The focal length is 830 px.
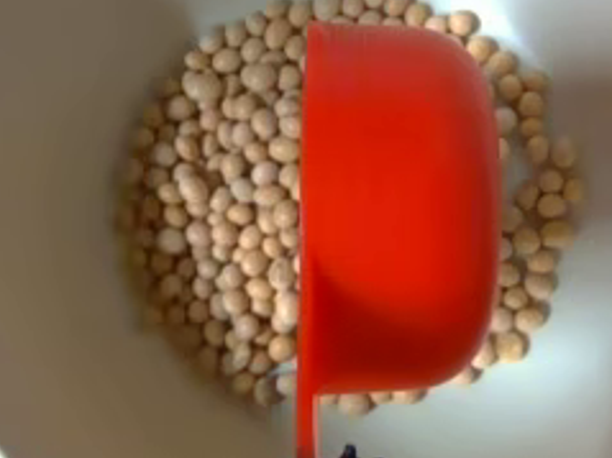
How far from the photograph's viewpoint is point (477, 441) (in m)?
0.19

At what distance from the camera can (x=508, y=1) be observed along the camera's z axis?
8.02 inches

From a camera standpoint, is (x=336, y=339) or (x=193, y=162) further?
(x=193, y=162)

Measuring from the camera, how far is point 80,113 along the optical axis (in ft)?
0.66

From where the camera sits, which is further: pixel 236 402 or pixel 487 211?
pixel 236 402

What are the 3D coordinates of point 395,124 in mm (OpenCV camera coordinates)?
(12, -13, 108)

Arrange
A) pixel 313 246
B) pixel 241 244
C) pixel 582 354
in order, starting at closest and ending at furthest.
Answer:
pixel 313 246
pixel 582 354
pixel 241 244

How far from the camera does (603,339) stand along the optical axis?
0.602 feet

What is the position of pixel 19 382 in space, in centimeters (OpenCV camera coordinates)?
(-6.0, 3.2, 17.2)

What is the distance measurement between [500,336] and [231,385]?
68 mm

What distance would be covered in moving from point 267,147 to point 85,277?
5.5 cm

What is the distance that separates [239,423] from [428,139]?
0.12 metres

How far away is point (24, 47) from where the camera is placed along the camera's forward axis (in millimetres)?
181

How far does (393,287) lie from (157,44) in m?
0.13

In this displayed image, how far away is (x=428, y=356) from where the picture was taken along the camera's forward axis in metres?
0.11

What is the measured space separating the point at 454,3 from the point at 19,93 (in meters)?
0.11

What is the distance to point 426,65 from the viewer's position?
0.12 meters

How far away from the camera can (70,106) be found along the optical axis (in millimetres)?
198

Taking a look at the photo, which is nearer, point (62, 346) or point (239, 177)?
point (62, 346)

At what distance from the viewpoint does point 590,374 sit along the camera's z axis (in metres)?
0.18

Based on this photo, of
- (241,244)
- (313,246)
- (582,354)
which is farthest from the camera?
(241,244)

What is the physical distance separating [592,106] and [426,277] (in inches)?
4.35

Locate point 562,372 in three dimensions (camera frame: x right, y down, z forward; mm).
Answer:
(58, 33, 189)
